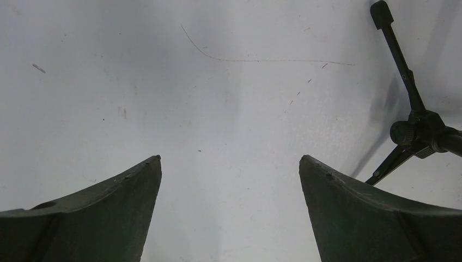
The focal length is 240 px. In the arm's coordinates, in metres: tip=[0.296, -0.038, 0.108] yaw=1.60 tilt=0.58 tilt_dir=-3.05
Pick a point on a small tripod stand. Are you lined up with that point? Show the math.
Small tripod stand: pixel (422, 136)
Where the gripper would land: (235, 122)
Offset right in the picture ≈ 0.164 m
Offset up in the picture ≈ -0.003 m
Picture right, in the arm's axes = (cos(yaw), sin(yaw)) = (cos(1.60), sin(1.60)) = (-0.029, 1.000)
Picture up, in the arm's axes = (-sin(yaw), cos(yaw)) = (-1.000, -0.029)
Move = offset right × picture right + offset up × picture up = 0.164 × (-0.029, 1.000) + (-0.003) × (-1.000, -0.029) = (-0.002, 0.164) m
Target = tip + move = (0.296, -0.038) + (-0.002, 0.164) = (0.294, 0.126) m
Distance to move = √((-0.002)² + 0.164²) = 0.164 m
Lined up (within 0.02 m)? 0.164 ≥ 0.02, so no
